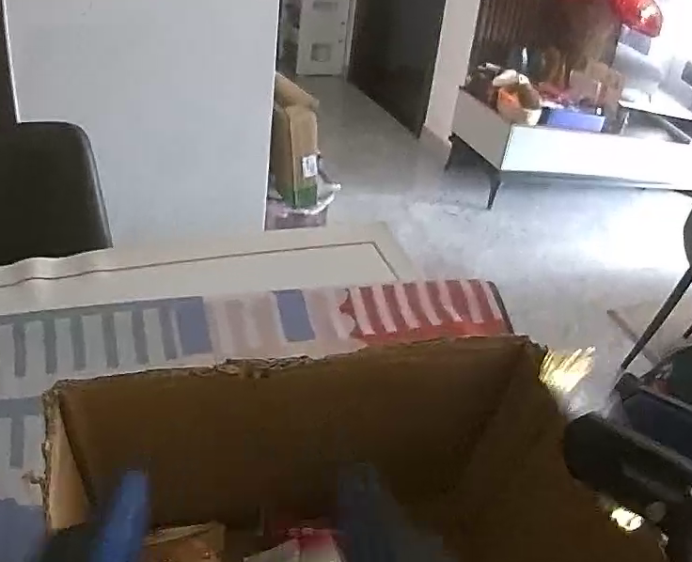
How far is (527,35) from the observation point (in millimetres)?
2292

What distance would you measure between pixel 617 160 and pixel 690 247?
3.937ft

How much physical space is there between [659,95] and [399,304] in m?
2.984

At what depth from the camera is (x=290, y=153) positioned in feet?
4.732

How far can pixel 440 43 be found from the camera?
2487 millimetres

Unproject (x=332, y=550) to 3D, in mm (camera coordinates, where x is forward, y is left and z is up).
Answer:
(285, 3, -143)

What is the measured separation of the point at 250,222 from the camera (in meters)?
1.499

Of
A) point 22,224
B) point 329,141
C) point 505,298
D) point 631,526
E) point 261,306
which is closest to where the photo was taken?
point 631,526

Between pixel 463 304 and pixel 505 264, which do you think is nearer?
pixel 463 304

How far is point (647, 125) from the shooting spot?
2577 millimetres

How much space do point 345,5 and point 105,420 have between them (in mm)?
3418

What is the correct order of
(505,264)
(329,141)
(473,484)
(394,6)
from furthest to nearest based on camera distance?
(394,6) > (329,141) > (505,264) > (473,484)

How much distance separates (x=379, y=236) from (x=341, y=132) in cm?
221.8

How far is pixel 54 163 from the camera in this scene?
52.6cm

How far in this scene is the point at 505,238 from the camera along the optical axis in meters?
2.141

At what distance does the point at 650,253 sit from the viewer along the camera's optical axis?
2.300 m

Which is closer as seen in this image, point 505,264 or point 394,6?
point 505,264

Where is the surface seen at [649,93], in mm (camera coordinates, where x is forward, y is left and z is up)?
(2666, -1643, 1005)

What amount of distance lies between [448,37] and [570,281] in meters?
1.197

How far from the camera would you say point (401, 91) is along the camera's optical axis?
9.926ft

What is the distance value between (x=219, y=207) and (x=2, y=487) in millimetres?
1175

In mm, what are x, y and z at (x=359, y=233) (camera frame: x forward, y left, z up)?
(625, -15, 51)

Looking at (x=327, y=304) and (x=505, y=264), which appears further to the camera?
(x=505, y=264)
